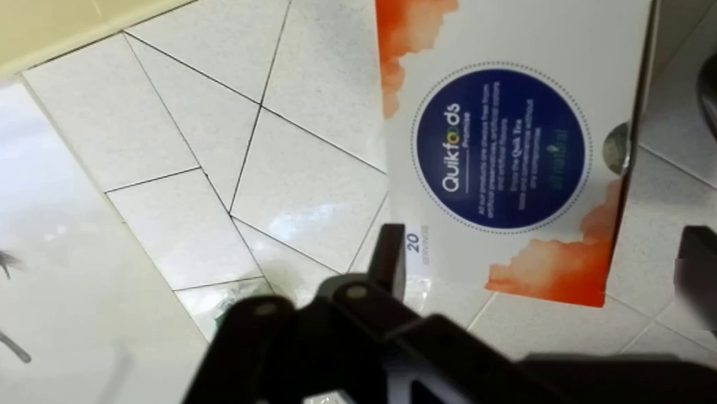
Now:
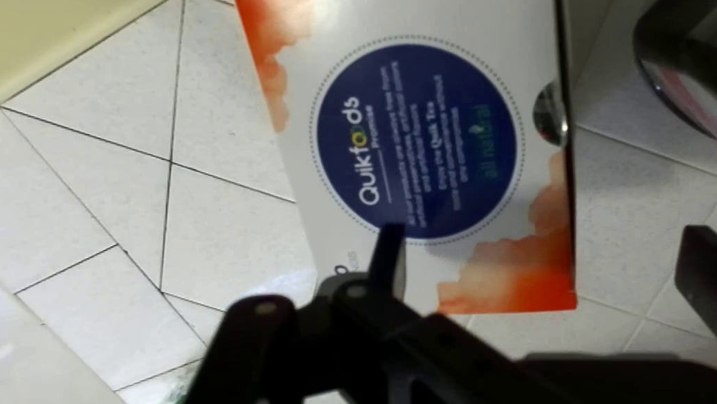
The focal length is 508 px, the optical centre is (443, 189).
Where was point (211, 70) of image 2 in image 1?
[312, 32]
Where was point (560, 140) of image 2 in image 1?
[621, 170]
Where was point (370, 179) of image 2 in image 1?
[454, 171]
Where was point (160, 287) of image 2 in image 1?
[230, 210]
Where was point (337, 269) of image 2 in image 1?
[409, 236]
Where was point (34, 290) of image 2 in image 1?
[122, 192]
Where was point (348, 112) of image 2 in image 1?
[449, 115]
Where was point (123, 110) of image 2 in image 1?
[228, 53]
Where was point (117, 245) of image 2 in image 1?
[200, 168]
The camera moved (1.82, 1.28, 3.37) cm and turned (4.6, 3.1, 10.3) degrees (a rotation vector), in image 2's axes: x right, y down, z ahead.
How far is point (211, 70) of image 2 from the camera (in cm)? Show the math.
Match in image 1: (312, 32)
Lens distortion: small
Corrected for the turn = (312, 32) rotated by (-4.6, -3.1, -10.3) degrees = (263, 101)
Disparity in x = 263 - 211 = 52 px
Pixels from centre = 263 - 443 = -180 px
Depth = (focal length * move right - pixels from centre * move ahead) / disparity = (508 * 1.82 - (-180) * 3.37) / 52 = (924.56 - (-606.6)) / 52 = 1531.16 / 52 = 29.4 cm
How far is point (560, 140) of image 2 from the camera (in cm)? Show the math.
Match in image 1: (621, 170)
Lens distortion: small
Corrected for the turn = (621, 170) rotated by (-4.6, -3.1, -10.3) degrees = (588, 182)
Disparity in y = 182 - 140 = 42 px
Pixels from centre = 182 - 189 = -7 px
Depth = (focal length * move down - pixels from centre * move ahead) / disparity = (508 * 1.28 - (-7) * 3.37) / 42 = (650.24 - (-23.59)) / 42 = 673.83 / 42 = 16.0 cm
